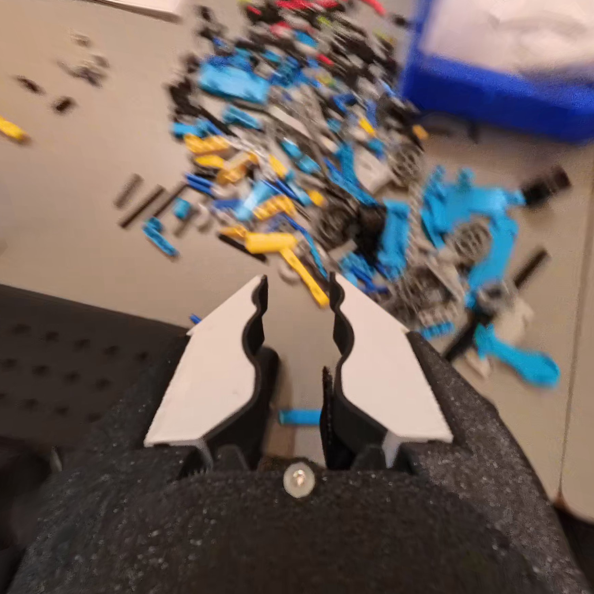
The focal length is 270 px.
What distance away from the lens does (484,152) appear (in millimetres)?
256

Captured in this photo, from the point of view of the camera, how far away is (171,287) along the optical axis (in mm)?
225

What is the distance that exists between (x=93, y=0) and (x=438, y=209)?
14.06 inches

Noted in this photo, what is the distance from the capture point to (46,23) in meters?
0.249

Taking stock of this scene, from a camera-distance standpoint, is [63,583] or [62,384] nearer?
[63,583]

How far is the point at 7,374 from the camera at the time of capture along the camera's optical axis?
190mm

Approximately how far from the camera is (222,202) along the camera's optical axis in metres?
0.232

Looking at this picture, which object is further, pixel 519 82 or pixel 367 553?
pixel 519 82

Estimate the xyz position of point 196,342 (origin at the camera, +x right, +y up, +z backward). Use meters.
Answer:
(-0.033, -0.015, -0.090)

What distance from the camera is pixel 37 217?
0.227 meters

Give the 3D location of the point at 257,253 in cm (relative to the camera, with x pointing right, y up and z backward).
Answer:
(-3.3, 3.7, -23.2)

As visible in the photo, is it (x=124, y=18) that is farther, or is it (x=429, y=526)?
(x=124, y=18)

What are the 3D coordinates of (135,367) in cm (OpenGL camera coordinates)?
(-11.3, -5.0, -19.4)

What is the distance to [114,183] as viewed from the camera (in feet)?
0.768

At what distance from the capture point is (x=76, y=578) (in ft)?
0.132

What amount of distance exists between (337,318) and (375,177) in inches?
6.86

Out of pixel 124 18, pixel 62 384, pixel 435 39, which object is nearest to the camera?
pixel 62 384

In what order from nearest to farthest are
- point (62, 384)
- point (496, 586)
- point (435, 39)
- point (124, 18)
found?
point (496, 586) → point (62, 384) → point (435, 39) → point (124, 18)

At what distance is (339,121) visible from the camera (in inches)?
9.74

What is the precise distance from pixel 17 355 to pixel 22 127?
189 millimetres

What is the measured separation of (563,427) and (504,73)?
0.297 meters

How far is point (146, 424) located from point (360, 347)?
0.062 m

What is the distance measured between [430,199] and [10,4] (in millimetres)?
402
